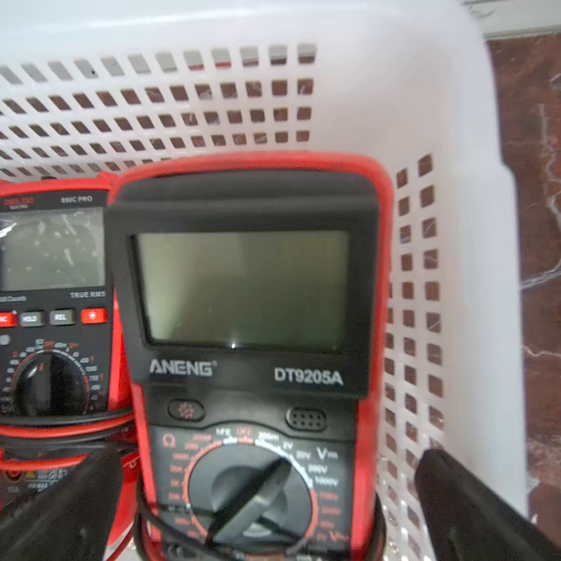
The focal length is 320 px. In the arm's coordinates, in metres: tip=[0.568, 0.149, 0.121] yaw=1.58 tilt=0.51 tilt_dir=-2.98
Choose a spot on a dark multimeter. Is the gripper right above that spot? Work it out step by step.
Dark multimeter: pixel (247, 242)
Going straight down, the gripper lands at: (270, 445)
Error right in the image ≈ -0.006 m
Error up in the image ≈ 0.061 m
Image right, in the arm's axes = (cos(yaw), sin(yaw)) = (cos(1.58), sin(1.58)) = (-0.009, 1.000)
Image up, in the arm's axes = (-sin(yaw), cos(yaw)) = (-1.000, -0.009)
Move = error right · image right + error up · image up = -0.006 · (-0.009, 1.000) + 0.061 · (-1.000, -0.009) = (-0.061, -0.007) m
New position = tip + move = (0.568, 0.149) + (-0.061, -0.007) = (0.507, 0.142) m
Distance to move = √((-0.061)² + (-0.007)²) = 0.061 m
Lined up (within 0.02 m)? 0.061 ≥ 0.02, so no
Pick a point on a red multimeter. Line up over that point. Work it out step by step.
Red multimeter: pixel (56, 388)
Going straight down, the gripper lands at: (270, 445)
Error right in the image ≈ -0.107 m
Error up in the image ≈ 0.004 m
Image right, in the arm's axes = (cos(yaw), sin(yaw)) = (cos(1.58), sin(1.58)) = (-0.009, 1.000)
Image up, in the arm's axes = (-sin(yaw), cos(yaw)) = (-1.000, -0.009)
Move = error right · image right + error up · image up = -0.107 · (-0.009, 1.000) + 0.004 · (-1.000, -0.009) = (-0.003, -0.107) m
New position = tip + move = (0.568, 0.149) + (-0.003, -0.107) = (0.565, 0.042) m
Distance to move = √((-0.003)² + (-0.107)²) = 0.107 m
Already lined up (within 0.02 m)? 0.107 ≥ 0.02, so no
